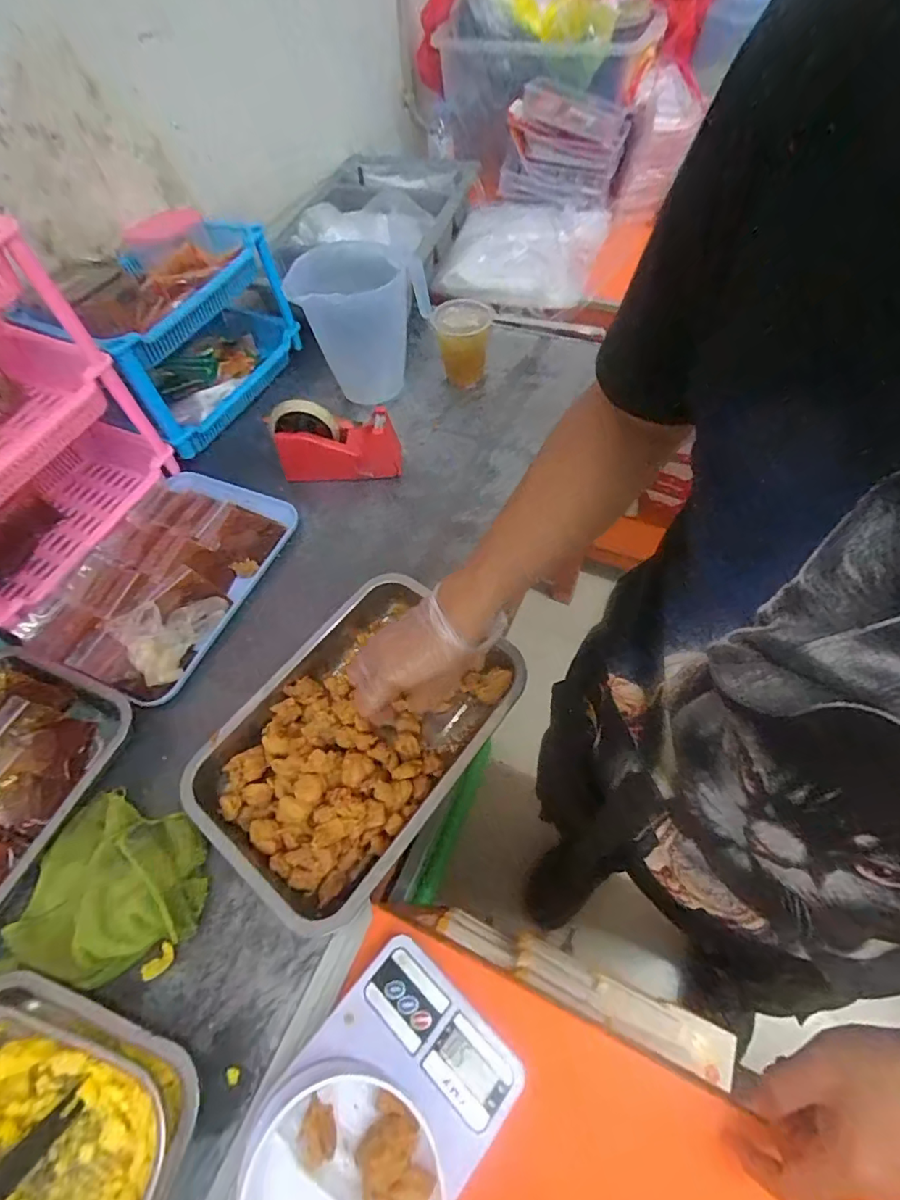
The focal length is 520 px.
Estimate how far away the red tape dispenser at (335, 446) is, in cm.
69.8
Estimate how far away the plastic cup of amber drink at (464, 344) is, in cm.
79.4
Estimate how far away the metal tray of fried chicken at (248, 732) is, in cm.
52.0
